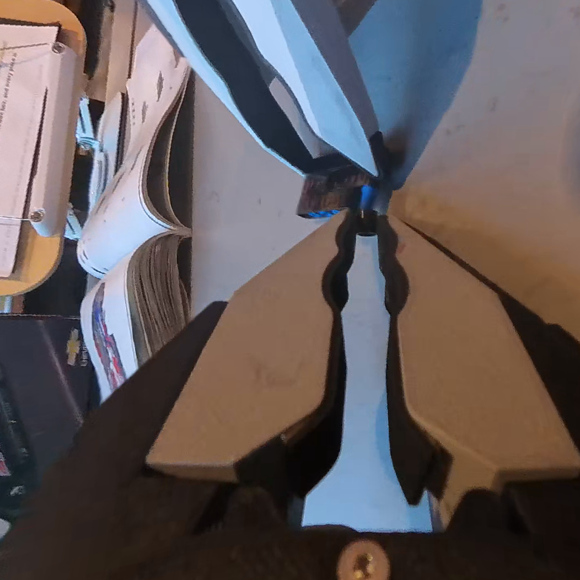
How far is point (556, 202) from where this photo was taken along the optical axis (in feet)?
0.318

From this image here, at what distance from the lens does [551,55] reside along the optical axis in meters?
0.099

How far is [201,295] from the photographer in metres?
0.302

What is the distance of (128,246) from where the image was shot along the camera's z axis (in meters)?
0.376

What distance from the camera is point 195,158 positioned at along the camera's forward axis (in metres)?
0.331

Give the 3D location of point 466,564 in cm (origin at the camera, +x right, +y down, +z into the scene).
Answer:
(2.0, 3.1, 5.0)

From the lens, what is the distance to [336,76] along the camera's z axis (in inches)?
4.63

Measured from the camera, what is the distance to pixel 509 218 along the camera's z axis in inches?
4.26

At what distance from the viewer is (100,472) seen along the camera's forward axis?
7.1 centimetres

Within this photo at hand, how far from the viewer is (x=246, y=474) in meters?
0.068

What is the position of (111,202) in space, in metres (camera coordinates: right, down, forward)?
(-0.139, -0.074, 0.388)
